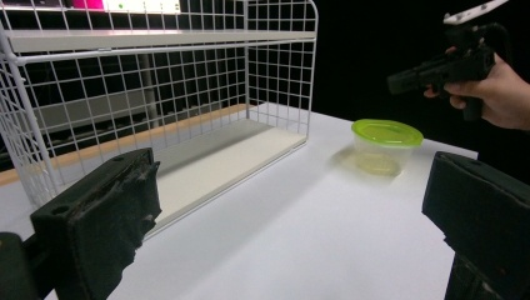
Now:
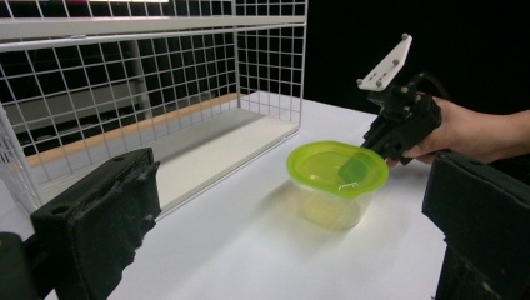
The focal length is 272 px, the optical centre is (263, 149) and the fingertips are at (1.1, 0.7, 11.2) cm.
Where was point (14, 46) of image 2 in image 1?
[41, 58]
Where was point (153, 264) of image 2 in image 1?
[161, 269]
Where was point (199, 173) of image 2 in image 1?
[208, 181]
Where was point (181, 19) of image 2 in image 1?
[196, 34]
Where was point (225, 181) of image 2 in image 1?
[233, 190]
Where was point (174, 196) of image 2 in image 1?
[183, 204]
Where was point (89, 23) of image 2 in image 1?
[111, 37]
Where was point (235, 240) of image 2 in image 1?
[244, 247]
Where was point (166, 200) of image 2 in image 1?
[176, 208]
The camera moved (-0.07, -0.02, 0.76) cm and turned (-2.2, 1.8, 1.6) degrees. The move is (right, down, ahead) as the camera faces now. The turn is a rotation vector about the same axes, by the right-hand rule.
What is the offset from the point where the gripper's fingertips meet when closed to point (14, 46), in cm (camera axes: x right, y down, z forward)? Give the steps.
Same point in image 1: (41, 58)
Lens distortion: small
Without the rotation = (41, 58) rotated by (2.2, -1.8, -1.6) degrees = (20, 50)
Parallax in x = 20 - 14 = 6 px, too small to triangulate
Depth ≈ 17.0 cm
Right of the camera ≈ -15.7 cm
Down from the camera ≈ -6.5 cm
Offset = (right, down, depth) - fingertips = (-15.7, -6.5, 17.0) - (1.1, 0.7, 11.2) = (-16.8, -7.2, 5.8) cm
If I closed now, would that point be between the fingertips? no
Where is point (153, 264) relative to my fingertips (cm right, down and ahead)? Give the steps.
Same point in image 1: (161, 269)
Lens distortion: small
Without the rotation = (161, 269) rotated by (2.2, -1.8, -1.6) degrees = (156, 261)
Parallax in x = 156 - 153 = 3 px, too small to triangulate
Depth ≈ 24.6 cm
Right of the camera ≈ -10.1 cm
Down from the camera ≈ 10.5 cm
Offset = (right, down, depth) - fingertips = (-10.1, 10.5, 24.6) - (1.1, 0.7, 11.2) = (-11.2, 9.8, 13.4) cm
If I closed now, would that point be between the fingertips? no
